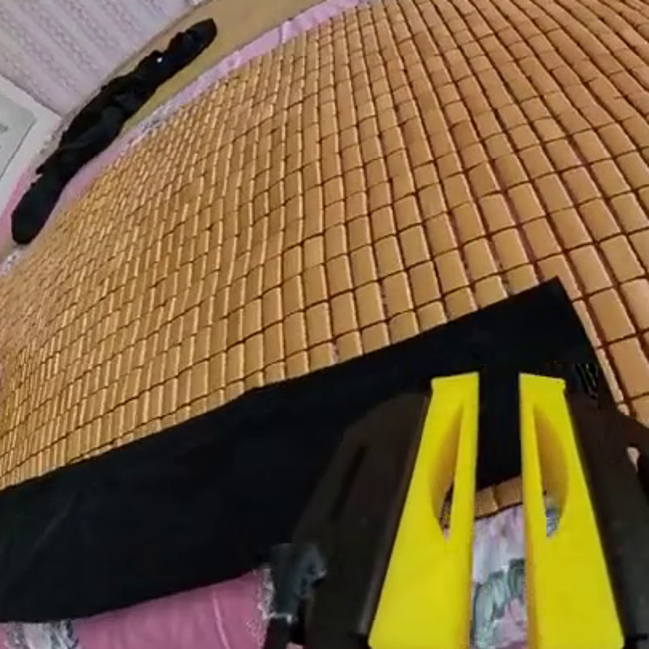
Is the point at (170, 492) nearer to the camera than the point at (638, 395), or the other way round?
point at (638, 395)

Depth reading at the point at (502, 537)? Measure in inches. Leave out the unit.
8.3

What depth does the camera see the point at (274, 454) at? Measure in inches. Leave out the unit.
12.3

Say the depth of the point at (523, 161). Measure in inches. Leave out the unit.
12.4

